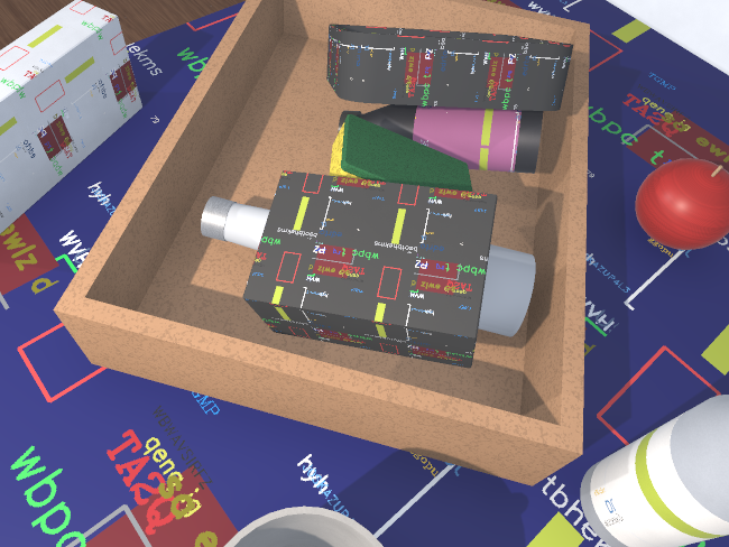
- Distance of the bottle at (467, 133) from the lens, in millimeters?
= 420
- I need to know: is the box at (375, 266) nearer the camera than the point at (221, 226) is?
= yes
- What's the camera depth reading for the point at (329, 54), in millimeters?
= 469
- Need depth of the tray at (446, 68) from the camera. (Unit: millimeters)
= 380
